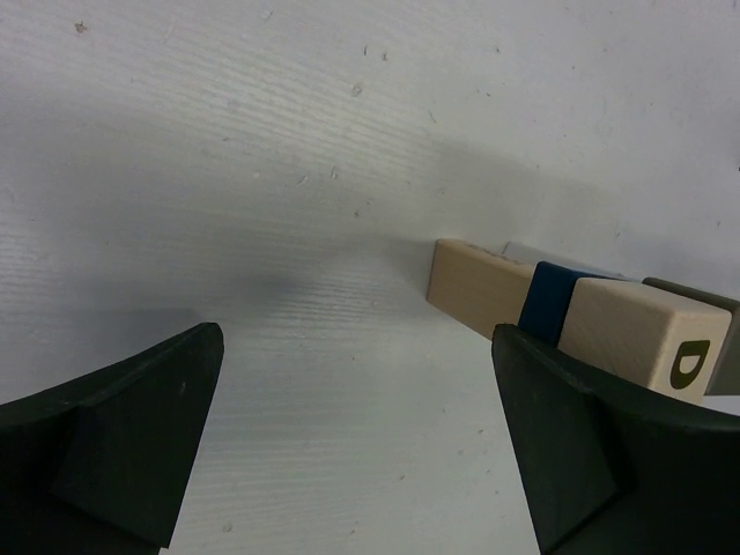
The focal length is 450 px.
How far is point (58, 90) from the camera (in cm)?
13.3
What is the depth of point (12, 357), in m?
0.146
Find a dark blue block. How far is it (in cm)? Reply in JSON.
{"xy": [553, 282], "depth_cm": 14.4}
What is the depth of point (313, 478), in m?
0.214
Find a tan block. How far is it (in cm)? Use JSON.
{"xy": [656, 338], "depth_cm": 11.8}
